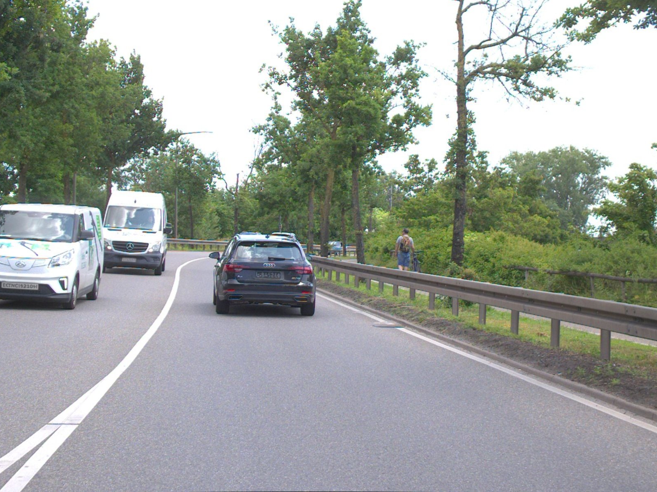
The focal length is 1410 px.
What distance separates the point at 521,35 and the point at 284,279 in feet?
23.9

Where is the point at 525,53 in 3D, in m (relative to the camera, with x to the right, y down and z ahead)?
(3.64, -3.53, 26.03)

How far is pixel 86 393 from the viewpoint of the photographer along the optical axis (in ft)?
41.1

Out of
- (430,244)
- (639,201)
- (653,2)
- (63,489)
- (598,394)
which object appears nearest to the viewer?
(63,489)

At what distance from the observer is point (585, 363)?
15.0 m

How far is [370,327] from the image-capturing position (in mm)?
21952

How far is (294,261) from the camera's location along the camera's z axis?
78.3 ft

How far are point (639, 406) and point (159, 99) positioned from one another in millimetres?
62723

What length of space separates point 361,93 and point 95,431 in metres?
28.5

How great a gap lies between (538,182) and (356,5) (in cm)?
2305

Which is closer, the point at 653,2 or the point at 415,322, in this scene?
the point at 653,2

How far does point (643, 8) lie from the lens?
50.3ft

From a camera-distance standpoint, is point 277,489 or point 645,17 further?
point 645,17

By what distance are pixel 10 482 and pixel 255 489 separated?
1427 mm

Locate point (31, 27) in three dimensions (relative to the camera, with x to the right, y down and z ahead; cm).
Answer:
(-782, -572, 3686)

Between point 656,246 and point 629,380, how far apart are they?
15709mm

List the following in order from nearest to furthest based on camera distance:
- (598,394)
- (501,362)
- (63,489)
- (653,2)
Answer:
1. (63,489)
2. (598,394)
3. (653,2)
4. (501,362)

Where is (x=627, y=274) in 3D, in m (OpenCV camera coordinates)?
(5.79, 0.56, 27.37)

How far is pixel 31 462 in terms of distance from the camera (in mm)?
8957

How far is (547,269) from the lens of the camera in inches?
1318

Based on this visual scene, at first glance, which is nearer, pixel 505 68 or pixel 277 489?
pixel 277 489

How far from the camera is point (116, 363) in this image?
15.3 metres

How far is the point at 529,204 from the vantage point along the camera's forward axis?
183ft
